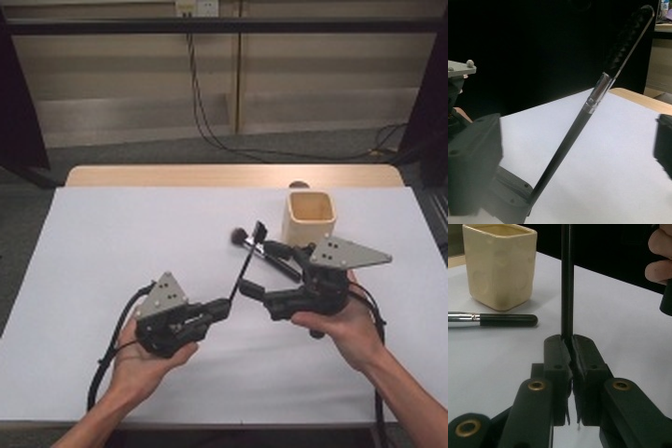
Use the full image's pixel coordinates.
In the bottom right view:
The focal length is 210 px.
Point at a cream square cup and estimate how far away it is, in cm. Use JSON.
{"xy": [500, 264], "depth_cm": 26.7}
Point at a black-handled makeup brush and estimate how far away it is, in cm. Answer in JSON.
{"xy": [470, 319], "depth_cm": 27.1}
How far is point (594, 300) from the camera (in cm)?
39.2
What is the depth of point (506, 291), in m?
0.295
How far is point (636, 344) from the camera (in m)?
0.302
